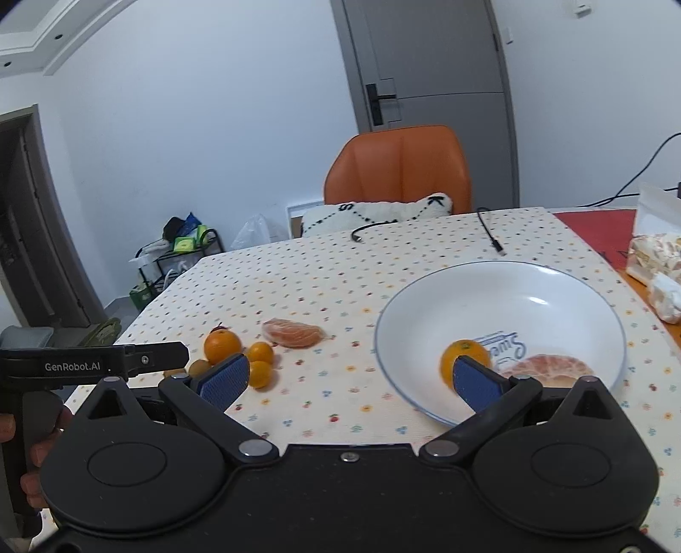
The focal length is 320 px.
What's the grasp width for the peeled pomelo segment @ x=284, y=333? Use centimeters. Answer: 2.7 cm.
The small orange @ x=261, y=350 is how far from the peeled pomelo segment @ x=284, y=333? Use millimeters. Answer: 31 mm.
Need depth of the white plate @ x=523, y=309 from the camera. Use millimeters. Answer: 271 mm.
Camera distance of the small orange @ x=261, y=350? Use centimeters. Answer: 28.7 cm.
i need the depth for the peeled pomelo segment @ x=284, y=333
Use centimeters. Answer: 30.7 cm.
